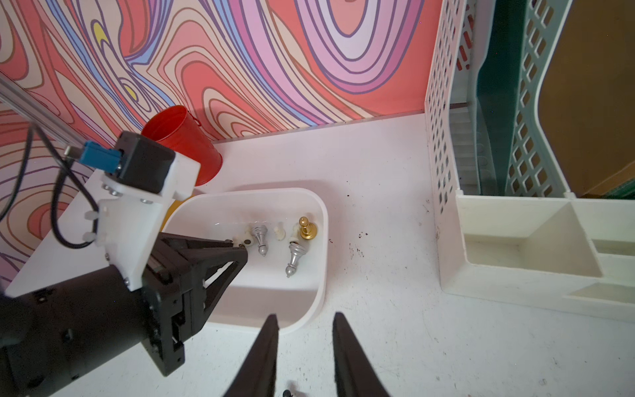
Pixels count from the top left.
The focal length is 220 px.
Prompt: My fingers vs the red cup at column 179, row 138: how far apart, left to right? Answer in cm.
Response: Left: 22 centimetres

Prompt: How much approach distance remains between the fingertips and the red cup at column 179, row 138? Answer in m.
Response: 0.33 metres

